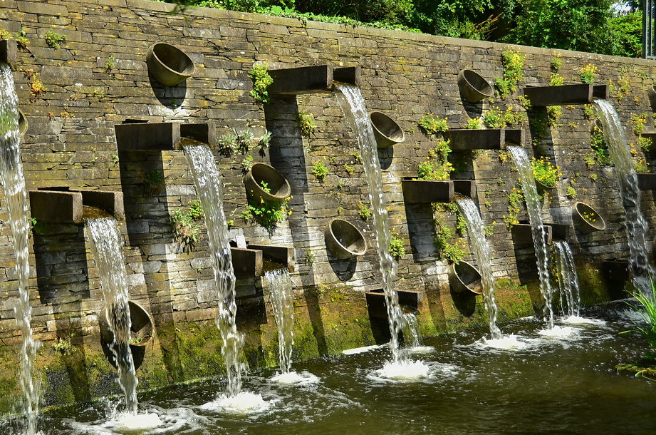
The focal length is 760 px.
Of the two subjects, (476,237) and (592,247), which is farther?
(592,247)

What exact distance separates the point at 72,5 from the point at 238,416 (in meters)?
4.21

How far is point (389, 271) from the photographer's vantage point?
896 centimetres

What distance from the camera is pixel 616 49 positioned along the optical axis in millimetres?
16959

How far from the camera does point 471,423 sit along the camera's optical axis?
20.8 feet

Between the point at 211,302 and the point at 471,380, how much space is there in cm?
276

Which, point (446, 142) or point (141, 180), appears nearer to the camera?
point (141, 180)

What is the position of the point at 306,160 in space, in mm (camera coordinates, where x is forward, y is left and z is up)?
(9120, 257, 688)

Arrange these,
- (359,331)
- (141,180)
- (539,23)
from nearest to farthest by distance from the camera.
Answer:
(141,180) < (359,331) < (539,23)

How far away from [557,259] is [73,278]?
7.42 meters

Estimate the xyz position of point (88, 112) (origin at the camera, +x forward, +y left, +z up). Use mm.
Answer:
(7291, 2325, 1021)

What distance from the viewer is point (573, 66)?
1306 cm

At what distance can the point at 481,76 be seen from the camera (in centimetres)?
1146

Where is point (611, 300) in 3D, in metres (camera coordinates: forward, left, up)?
(12.45, -4.53, -1.33)

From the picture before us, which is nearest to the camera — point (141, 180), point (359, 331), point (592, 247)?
point (141, 180)

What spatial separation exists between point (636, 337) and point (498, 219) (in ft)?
8.25

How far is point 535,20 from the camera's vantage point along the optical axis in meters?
16.6

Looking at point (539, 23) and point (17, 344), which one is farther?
point (539, 23)

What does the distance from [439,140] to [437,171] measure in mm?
478

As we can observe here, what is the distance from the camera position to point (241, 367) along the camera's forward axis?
7946 mm

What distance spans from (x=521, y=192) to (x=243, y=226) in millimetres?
4997

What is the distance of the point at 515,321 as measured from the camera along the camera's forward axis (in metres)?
10.8

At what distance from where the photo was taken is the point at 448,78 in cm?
1103
